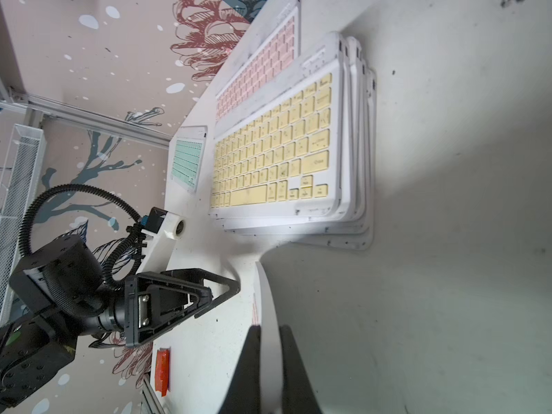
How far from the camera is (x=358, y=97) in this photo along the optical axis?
19.4cm

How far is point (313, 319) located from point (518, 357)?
136 millimetres

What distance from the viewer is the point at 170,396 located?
0.520m

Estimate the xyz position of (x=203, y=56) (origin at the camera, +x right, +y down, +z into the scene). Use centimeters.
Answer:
(-16.9, -32.4, 52.6)

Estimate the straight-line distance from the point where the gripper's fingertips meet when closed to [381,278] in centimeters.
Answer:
12.0

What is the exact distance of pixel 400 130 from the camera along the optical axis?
18.4cm

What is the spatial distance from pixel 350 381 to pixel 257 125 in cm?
25.3

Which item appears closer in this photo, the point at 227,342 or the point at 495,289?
the point at 495,289

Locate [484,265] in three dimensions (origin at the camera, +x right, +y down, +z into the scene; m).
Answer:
(0.119, 0.031, 0.137)

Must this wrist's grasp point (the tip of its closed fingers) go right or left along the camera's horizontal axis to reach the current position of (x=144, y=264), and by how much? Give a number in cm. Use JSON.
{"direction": "left", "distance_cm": 16.5}

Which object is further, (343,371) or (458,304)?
(343,371)

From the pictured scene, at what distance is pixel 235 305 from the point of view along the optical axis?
1.128 feet

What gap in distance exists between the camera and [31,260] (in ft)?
0.829

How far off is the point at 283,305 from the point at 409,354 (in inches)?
5.04

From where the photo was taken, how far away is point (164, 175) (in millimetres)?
847

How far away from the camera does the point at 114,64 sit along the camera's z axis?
547 millimetres

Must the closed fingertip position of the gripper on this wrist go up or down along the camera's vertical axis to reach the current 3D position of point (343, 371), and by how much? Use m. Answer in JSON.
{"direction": "down", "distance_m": 0.073}

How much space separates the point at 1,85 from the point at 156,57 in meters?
0.389

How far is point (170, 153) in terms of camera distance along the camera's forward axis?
0.765 meters

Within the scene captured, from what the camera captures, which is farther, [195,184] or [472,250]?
[195,184]

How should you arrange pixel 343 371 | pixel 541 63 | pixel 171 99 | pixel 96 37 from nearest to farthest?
1. pixel 541 63
2. pixel 343 371
3. pixel 96 37
4. pixel 171 99

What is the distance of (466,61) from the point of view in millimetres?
154

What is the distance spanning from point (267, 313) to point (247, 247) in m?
0.234

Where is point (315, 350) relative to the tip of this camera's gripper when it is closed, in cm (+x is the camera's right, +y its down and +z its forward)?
(3.8, 7.2, 11.9)

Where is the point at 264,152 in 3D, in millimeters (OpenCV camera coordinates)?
(-14, -58, 265)

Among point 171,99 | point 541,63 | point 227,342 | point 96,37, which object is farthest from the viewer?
point 171,99

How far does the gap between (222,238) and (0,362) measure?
0.273 metres
